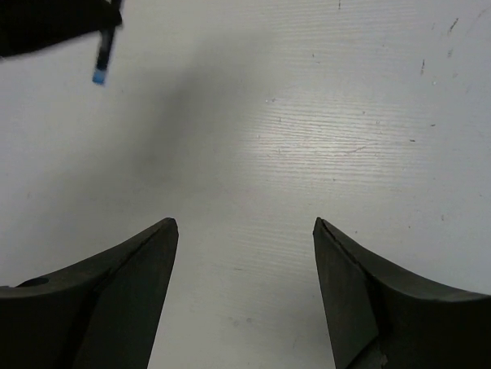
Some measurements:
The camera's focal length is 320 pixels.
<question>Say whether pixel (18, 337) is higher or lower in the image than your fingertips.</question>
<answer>Lower</answer>
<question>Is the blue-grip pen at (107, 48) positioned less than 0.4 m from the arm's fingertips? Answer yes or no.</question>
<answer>Yes</answer>
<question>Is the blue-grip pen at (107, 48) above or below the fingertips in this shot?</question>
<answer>Above</answer>
